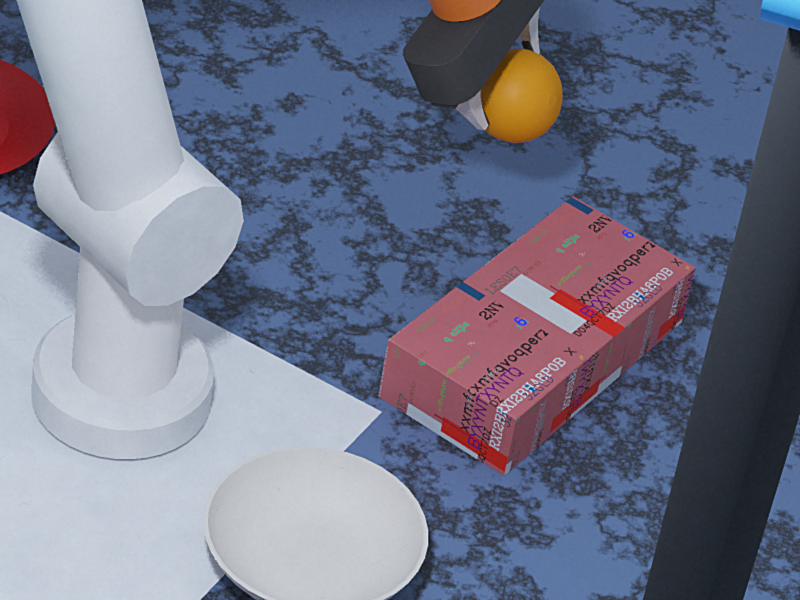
farther item, the bowl located at (315,527) vs point (779,326) ... The bowl located at (315,527)
farther one between point (723,260) and point (751,275) ... Point (723,260)
point (759,461) to point (499,321) straight line ... 0.6 metres
the box located at (535,334) distance from lens ... 2.0 metres
depth to point (461,427) ... 1.9 metres
depth reading for point (41,403) ... 1.9 metres
